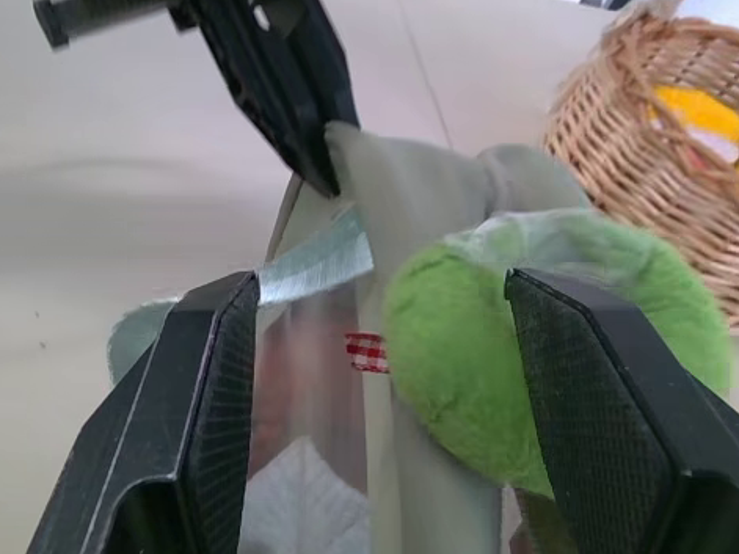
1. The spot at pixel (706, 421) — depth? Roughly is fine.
6 cm.
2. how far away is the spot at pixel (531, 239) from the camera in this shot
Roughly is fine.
12 cm.
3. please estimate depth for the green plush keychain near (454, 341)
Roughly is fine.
11 cm.
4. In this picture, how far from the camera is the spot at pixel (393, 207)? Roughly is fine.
15 cm.
